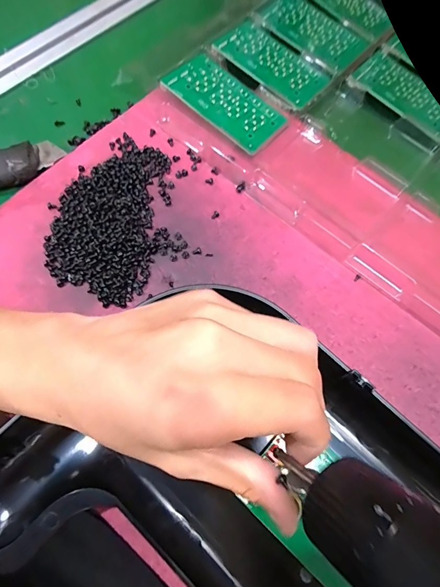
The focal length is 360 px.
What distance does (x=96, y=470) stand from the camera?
8.13 inches

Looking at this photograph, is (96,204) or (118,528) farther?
(96,204)

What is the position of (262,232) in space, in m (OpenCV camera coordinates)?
(0.034, -0.049, 0.285)

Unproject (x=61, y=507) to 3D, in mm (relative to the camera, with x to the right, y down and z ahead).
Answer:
(-87, 118, 196)

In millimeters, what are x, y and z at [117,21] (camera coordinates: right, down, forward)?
(-108, -287, 375)

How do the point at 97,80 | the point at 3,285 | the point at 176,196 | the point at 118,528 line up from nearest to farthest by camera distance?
the point at 118,528
the point at 3,285
the point at 176,196
the point at 97,80

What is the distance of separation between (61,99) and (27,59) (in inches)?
2.62

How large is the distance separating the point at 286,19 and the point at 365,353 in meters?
0.340

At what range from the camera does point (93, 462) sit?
0.208 metres

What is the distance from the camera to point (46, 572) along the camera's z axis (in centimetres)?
32.9

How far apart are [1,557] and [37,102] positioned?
341 mm

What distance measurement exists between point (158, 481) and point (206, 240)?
0.560 ft

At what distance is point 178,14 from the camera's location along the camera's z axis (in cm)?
37.2

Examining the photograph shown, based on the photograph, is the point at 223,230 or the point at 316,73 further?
the point at 316,73

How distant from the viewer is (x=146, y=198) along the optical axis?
0.936ft

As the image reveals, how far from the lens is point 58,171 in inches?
11.47

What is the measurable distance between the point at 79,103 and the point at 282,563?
38.9 centimetres

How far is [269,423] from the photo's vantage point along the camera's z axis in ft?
0.411

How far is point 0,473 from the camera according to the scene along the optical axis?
0.203 metres

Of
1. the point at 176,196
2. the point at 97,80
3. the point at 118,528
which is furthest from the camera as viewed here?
the point at 97,80

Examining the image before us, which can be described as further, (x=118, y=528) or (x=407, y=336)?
(x=407, y=336)

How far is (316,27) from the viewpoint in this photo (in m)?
0.363

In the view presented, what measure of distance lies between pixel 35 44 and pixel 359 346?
40.8 centimetres
